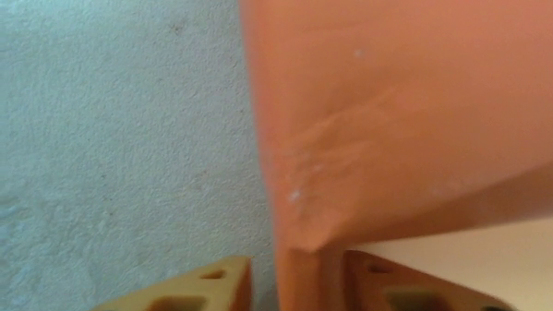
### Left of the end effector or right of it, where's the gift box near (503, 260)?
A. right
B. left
A. right

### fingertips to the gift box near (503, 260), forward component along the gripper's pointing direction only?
0.9 centimeters

